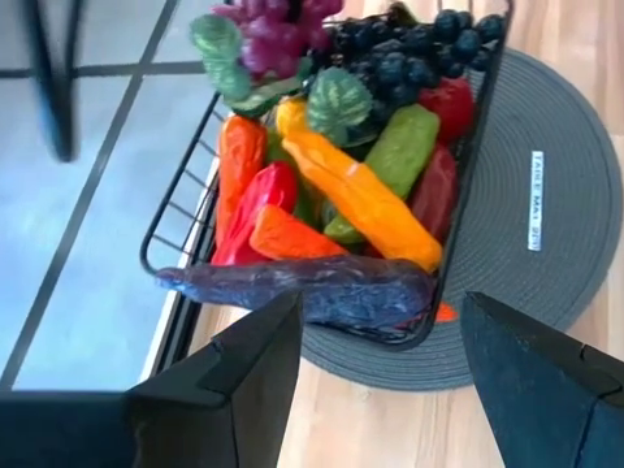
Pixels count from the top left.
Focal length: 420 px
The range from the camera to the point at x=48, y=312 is 161cm.
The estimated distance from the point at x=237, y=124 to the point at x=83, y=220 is 162cm.
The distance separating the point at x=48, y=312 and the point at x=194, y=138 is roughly 157cm.
